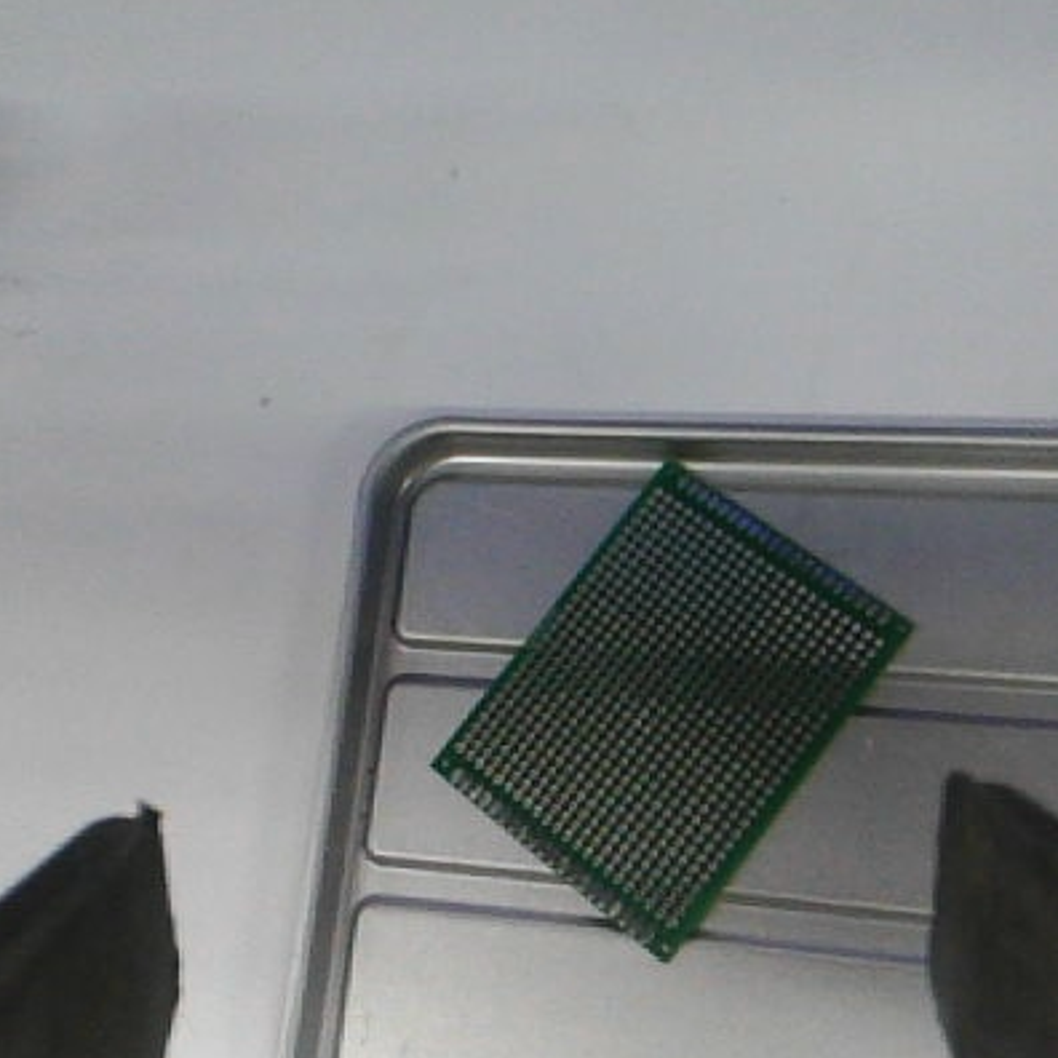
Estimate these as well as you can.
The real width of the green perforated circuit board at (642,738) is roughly 59 mm.
